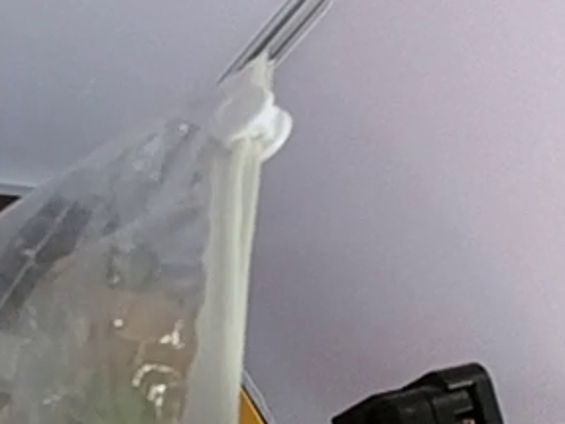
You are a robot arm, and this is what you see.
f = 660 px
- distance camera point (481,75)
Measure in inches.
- 29.1 in
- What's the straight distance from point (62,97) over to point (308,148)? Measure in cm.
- 31.2 cm
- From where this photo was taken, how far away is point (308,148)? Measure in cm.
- 84.0 cm
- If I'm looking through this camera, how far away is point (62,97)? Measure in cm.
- 70.6 cm
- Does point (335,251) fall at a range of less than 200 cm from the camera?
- Yes
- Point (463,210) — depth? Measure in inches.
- 29.1 in
